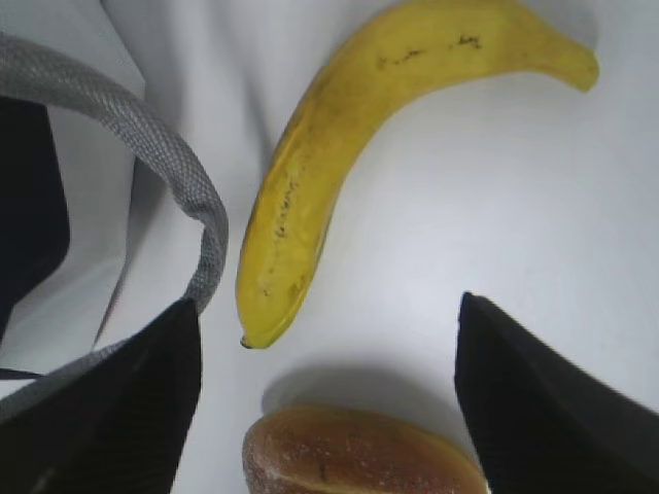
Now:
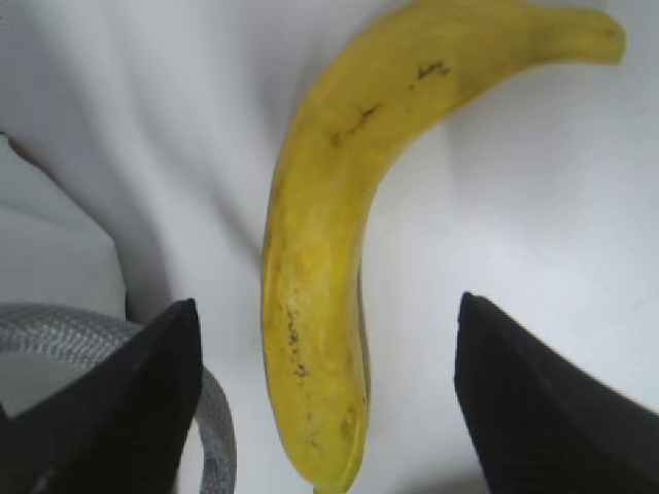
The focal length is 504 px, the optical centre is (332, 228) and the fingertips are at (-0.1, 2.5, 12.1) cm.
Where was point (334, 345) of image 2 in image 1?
[312, 221]
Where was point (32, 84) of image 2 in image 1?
out of view
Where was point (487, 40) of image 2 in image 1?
[513, 36]
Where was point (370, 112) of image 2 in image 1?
[415, 53]
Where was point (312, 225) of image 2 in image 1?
[336, 122]
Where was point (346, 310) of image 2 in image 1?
[332, 199]
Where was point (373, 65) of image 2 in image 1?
[430, 19]
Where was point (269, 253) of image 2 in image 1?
[294, 131]
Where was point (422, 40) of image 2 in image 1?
[471, 16]
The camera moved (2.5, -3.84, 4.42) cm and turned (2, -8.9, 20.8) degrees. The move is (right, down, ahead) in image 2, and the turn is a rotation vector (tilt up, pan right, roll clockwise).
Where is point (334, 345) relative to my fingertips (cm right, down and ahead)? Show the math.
Match in image 1: (312, 221)
Lens distortion: small
With the camera's turn undone = (312, 221) rotated by (-2, 8.9, -20.8) degrees = (391, 232)
Shift in y = 232 − 345 = -113 px
Pixels from centre = 232 − 228 = 4 px
Depth = (focal length × move down − pixels from centre × move ahead) / shift = (504 × (-3.84) − 4 × 4.42) / (-113) = (-1935.36 − 17.68) / (-113) = -1953.04 / (-113) = 17.3 cm
Right of the camera = (x − centre x) × depth / focal length = (334 − 332) × 17.3 / 504 = 0.1 cm
Down from the camera = (y − centre y) × depth / focal length = (345 − 228) × 17.3 / 504 = 4.0 cm
Offset = (right, down, depth) − fingertips = (0.1, 4.0, 17.3) − (-0.1, 2.5, 12.1) = (0.2, 1.5, 5.2) cm
Would closing now pinch that exact spot? no
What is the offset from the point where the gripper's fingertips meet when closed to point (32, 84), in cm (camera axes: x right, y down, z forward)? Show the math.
Match in image 1: out of view, so can't triangulate
Depth by eye ≈ 22.2 cm
Right of the camera ≈ -13.1 cm
Down from the camera ≈ -6.2 cm
Offset = (right, down, depth) − fingertips = (-13.1, -6.2, 22.2) − (-0.1, 2.5, 12.1) = (-13.0, -8.7, 10.1) cm
Would closing now pinch that exact spot? no
